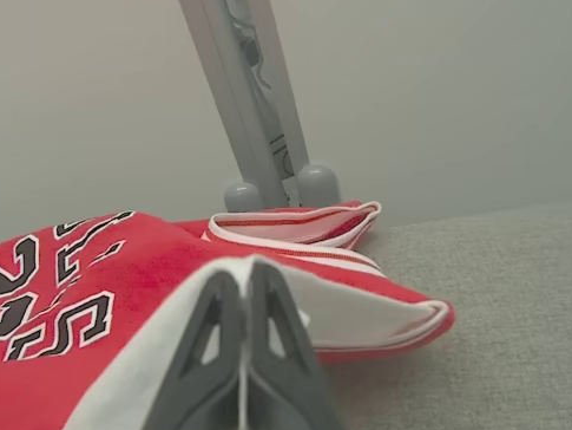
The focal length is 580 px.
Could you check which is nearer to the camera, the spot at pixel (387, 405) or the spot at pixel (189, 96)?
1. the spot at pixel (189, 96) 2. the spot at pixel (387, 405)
2. the spot at pixel (387, 405)
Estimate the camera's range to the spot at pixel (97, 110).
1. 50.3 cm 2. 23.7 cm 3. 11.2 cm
1. 50.3 cm
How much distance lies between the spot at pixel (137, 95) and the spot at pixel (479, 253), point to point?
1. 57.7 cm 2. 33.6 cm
2. 33.6 cm
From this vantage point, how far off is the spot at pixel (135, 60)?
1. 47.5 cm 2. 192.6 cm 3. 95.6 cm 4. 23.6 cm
1. 47.5 cm
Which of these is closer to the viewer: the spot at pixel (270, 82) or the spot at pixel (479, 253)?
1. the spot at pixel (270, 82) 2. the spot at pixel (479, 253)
2. the spot at pixel (479, 253)
